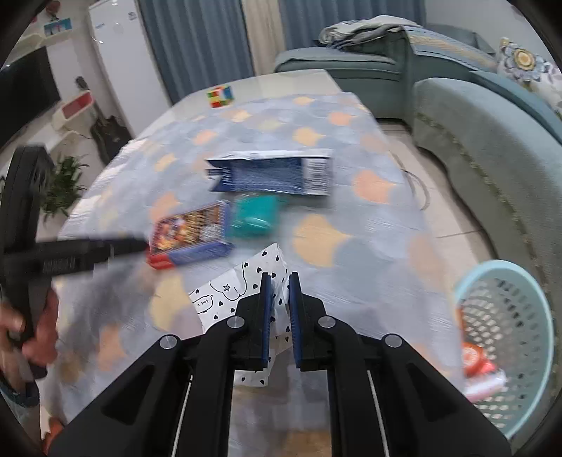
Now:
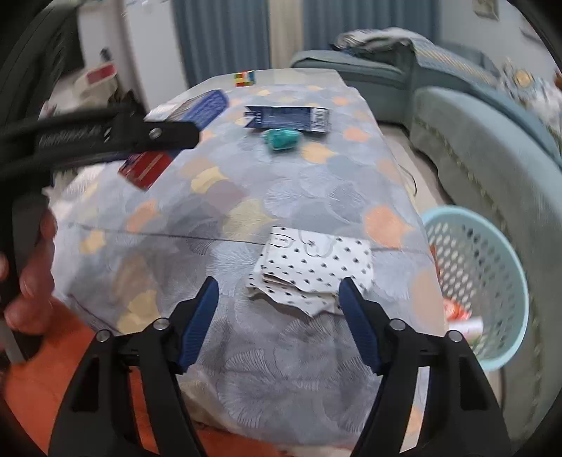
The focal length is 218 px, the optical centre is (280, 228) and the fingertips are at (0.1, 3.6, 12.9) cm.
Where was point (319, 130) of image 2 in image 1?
[318, 193]
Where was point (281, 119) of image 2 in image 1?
[260, 177]
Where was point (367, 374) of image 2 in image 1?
out of view
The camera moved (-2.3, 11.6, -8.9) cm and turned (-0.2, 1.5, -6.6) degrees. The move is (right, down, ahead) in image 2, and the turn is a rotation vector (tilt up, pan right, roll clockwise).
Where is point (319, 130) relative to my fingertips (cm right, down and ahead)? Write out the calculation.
Match in image 1: (318, 193)
Lens distortion: too large to triangulate
Depth ~ 29.1 cm
Right of the camera ~ 5.7 cm
Down from the camera ~ -14.3 cm
From the fingertips = (right, down, depth) - fingertips = (5.7, -14.3, 29.1) - (0.1, 3.6, 12.9) = (5.6, -17.9, 16.2) cm
Between the fingers? no
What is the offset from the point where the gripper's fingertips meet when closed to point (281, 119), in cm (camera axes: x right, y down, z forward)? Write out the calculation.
Match in image 1: (260, 177)
Lens distortion: too large to triangulate
Depth ~ 30.2 cm
Right of the camera ~ 0.2 cm
Down from the camera ~ -16.6 cm
From the fingertips = (right, down, depth) - fingertips = (0.2, -16.6, 30.2) - (0.1, 3.6, 12.9) = (0.1, -20.2, 17.3) cm
Between the fingers? no
